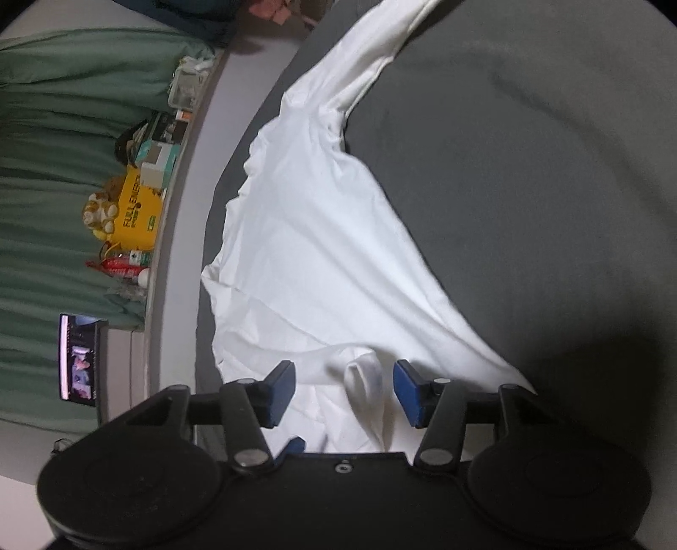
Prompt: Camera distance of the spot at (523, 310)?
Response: approximately 0.115 m

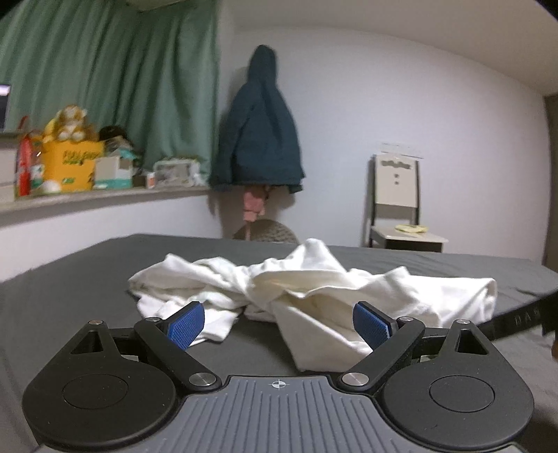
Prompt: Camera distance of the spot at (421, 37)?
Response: approximately 1.363 m

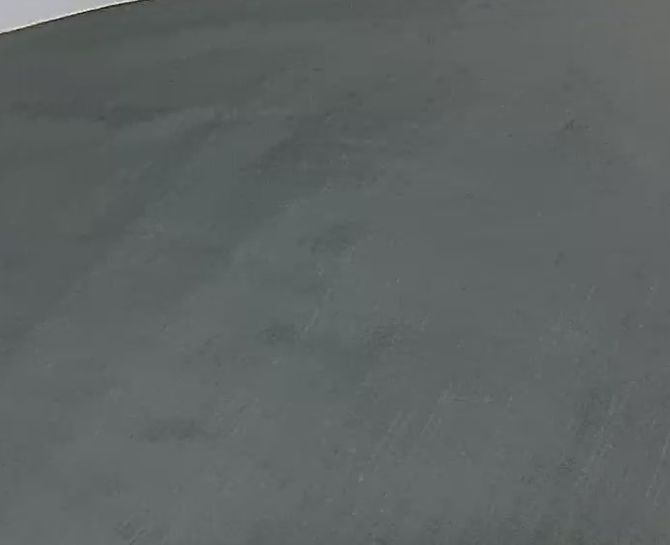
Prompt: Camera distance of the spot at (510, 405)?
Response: approximately 0.173 m

